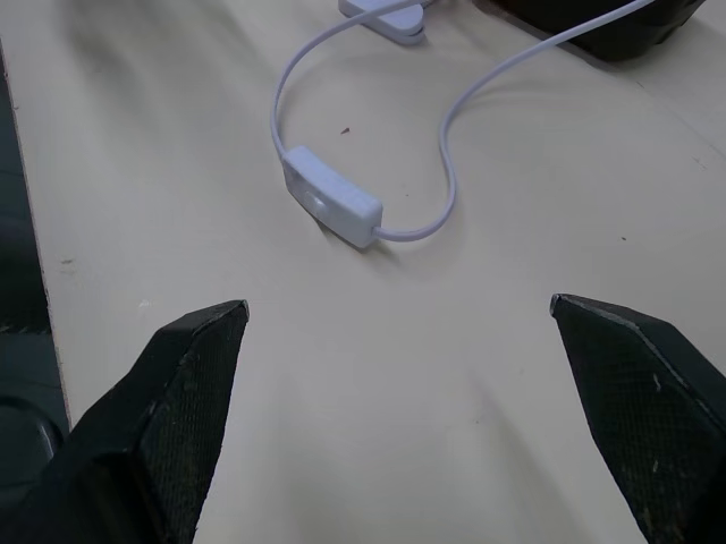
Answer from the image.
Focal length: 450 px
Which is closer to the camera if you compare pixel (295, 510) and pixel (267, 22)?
Pixel (295, 510)

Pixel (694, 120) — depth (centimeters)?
30.6 centimetres

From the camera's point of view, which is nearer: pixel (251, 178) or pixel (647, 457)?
Pixel (647, 457)

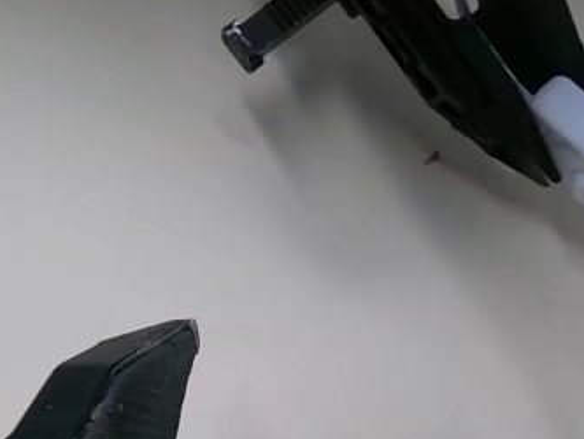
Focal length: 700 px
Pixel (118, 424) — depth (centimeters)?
7.4 centimetres

